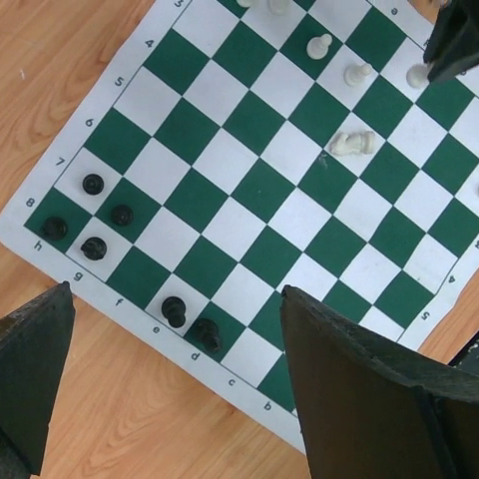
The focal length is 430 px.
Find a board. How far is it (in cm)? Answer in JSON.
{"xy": [212, 114], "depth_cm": 32.8}
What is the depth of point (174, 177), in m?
0.330
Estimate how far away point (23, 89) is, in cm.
31.7
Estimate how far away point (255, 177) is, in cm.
33.5
